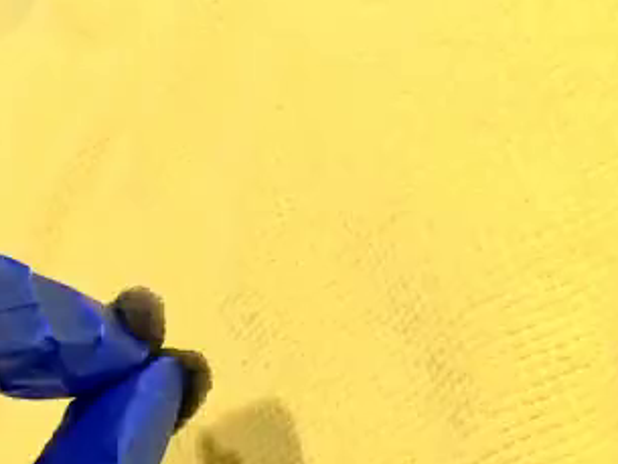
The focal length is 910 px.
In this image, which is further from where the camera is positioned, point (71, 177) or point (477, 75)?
point (71, 177)

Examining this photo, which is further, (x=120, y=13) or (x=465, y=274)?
(x=120, y=13)

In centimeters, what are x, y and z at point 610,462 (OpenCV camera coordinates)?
(3.8, 2.9, 11.9)

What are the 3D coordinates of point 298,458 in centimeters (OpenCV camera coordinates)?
(-0.2, 3.8, 15.2)

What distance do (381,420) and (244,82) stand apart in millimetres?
78

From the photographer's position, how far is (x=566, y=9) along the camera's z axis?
14.5 centimetres

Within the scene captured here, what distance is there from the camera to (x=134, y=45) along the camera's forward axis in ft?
0.716

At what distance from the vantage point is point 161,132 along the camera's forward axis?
20.2cm

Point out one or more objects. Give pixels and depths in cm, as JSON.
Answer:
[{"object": "yellow-orange towel", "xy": [442, 134], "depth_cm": 15.1}]

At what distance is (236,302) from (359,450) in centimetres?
4.0

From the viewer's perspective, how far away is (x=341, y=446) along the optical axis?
0.148m

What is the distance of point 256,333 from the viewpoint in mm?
165

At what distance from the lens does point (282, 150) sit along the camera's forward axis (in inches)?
6.83

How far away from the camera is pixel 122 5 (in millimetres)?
228

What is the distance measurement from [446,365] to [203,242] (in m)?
0.062

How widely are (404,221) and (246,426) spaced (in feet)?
0.151

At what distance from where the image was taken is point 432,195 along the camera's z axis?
149 mm
